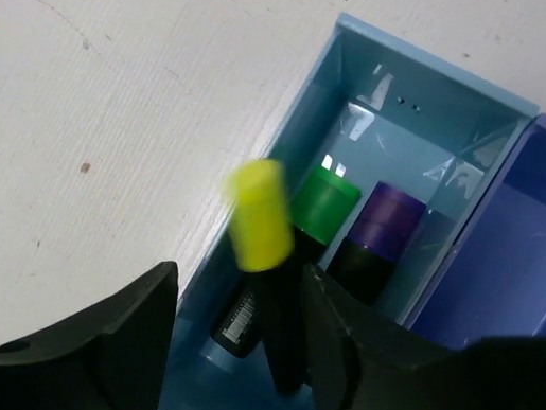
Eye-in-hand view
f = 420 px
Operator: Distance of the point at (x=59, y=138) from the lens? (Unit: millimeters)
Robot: 246 mm
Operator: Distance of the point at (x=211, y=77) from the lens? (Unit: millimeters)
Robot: 234 mm
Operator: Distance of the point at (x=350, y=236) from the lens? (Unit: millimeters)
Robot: 202 mm
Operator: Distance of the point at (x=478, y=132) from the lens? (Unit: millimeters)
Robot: 171 mm
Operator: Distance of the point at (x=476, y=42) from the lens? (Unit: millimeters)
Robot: 215 mm
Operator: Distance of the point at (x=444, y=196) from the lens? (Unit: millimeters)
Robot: 191 mm
